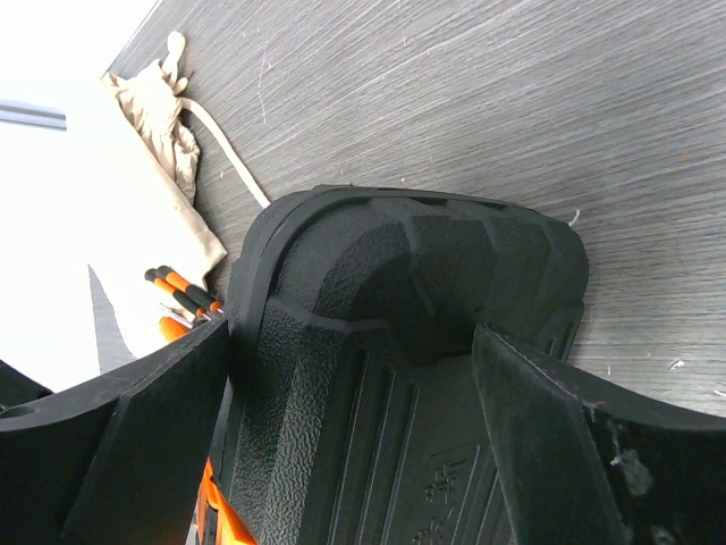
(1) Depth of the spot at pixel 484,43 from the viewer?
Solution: Roughly 22.4 cm from the viewpoint.
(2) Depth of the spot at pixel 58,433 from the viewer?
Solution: Roughly 6.5 cm from the viewpoint.
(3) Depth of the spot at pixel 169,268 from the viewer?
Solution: Roughly 45.7 cm from the viewpoint.
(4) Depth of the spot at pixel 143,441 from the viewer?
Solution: Roughly 9.0 cm from the viewpoint.
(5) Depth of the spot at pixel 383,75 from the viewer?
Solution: Roughly 27.1 cm from the viewpoint.
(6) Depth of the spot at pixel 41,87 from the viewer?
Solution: Roughly 67.9 cm from the viewpoint.
